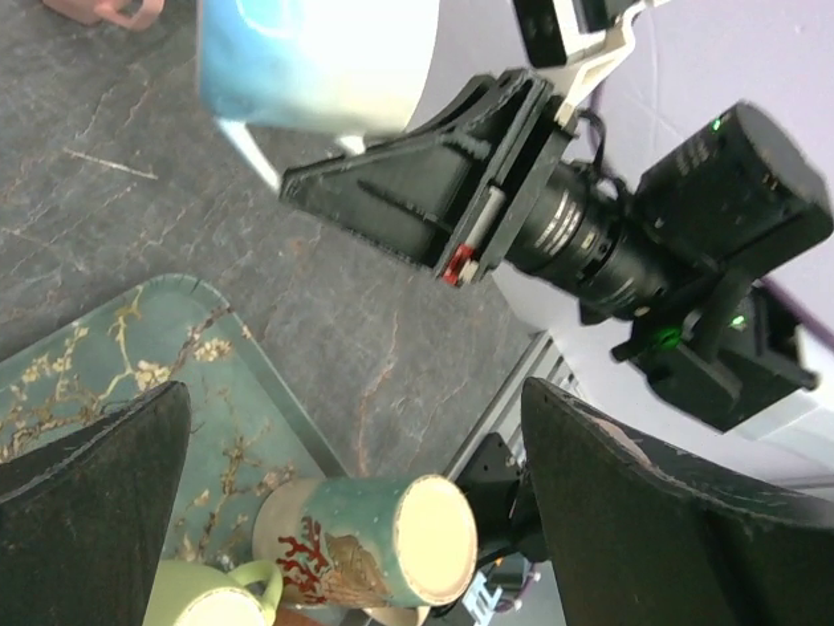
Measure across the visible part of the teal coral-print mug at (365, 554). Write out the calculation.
Actual span ≈ 15.3 cm
Opposite edges: (256, 557), (476, 551)
Span in the image = √((476 − 256)² + (557 − 551)²) = 220 px
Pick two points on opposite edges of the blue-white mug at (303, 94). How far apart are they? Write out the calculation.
Actual span ≈ 9.0 cm
Opposite edges: (199, 94), (420, 94)
Span in the image = 420 − 199 = 221 px
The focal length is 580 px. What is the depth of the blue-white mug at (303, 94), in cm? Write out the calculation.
Depth = focal length × actual span ÷ span in the image = 580 × 9.0 ÷ 221 = 23.6 cm
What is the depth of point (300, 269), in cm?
52.5
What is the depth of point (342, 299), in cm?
55.0
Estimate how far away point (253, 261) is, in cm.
49.4
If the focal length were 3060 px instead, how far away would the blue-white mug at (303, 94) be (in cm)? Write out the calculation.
Depth = focal length × actual span ÷ span in the image = 3060 × 9.0 ÷ 221 = 124.6 cm
